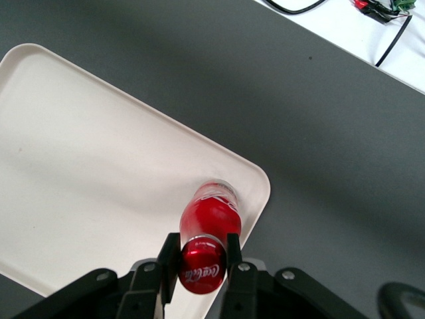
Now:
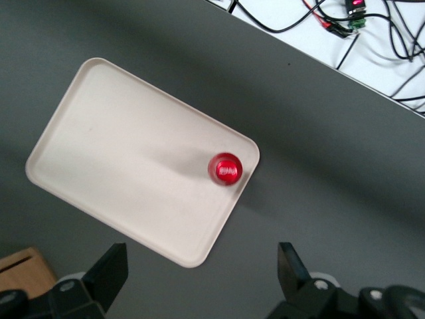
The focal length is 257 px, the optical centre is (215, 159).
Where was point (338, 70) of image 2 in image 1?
[377, 68]
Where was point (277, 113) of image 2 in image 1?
[294, 128]
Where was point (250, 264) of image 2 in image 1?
out of view
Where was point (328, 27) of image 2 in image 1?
[364, 7]
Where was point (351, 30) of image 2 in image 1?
[397, 12]
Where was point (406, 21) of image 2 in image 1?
out of view
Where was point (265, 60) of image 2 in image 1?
[278, 51]
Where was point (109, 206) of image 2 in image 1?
[47, 264]
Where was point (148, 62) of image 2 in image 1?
[108, 52]
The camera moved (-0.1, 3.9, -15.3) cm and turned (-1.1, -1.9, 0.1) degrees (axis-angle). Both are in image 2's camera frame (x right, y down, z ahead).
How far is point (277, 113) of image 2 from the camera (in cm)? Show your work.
Match in image 1: (294, 128)
Lens distortion: small
Corrected for the turn = (294, 128) rotated by (1.1, 1.9, -0.1) degrees = (304, 122)
Disparity in x = 304 − 277 = 27 px
Pixels from centre = 304 − 215 = 89 px
Depth = (focal length × move right − pixels from centre × move ahead) / disparity = (257 × (-0.1) − 89 × (-15.3)) / 27 = (-25.7 − (-1361.7)) / 27 = 1336 / 27 = 49.5 cm
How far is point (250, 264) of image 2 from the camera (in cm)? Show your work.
Match in image 1: out of view, so can't triangulate
Depth ≈ 48.5 cm
